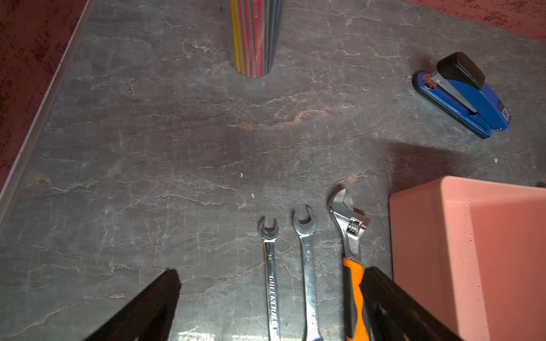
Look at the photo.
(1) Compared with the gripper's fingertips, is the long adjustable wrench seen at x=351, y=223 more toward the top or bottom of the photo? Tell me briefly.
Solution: The long adjustable wrench seen at x=351, y=223 is closer to the top edge than the gripper's fingertips.
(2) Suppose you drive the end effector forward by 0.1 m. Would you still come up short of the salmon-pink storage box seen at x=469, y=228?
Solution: yep
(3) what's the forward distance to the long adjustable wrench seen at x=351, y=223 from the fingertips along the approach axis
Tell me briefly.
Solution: 0.131 m more.
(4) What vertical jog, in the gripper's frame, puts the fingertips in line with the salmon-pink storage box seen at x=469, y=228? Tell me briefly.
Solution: It's 0.115 m down in the gripper's frame.
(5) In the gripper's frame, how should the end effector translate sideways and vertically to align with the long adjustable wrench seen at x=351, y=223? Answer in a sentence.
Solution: It's 0.105 m right and 0.085 m down in the gripper's frame.
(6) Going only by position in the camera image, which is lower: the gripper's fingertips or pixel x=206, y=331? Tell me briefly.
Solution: Pixel x=206, y=331 is lower in the camera image.
